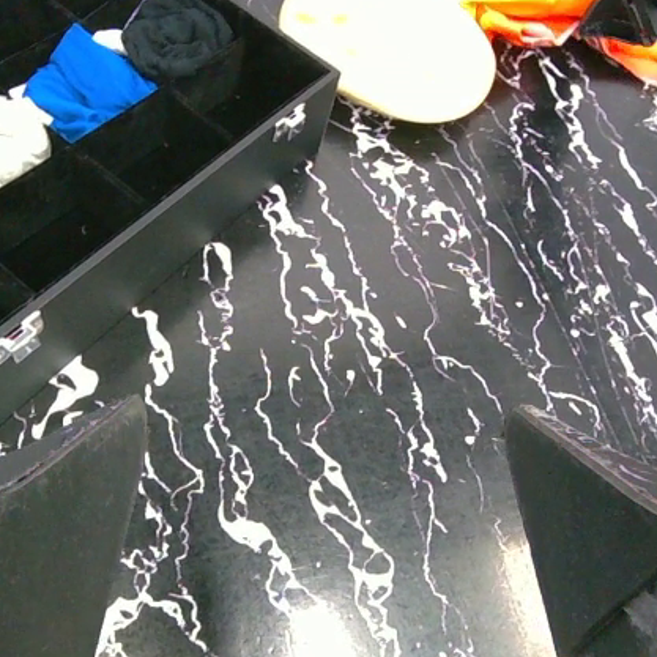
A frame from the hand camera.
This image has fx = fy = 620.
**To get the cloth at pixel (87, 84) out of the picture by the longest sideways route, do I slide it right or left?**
right

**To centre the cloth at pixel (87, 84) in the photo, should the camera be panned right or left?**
left

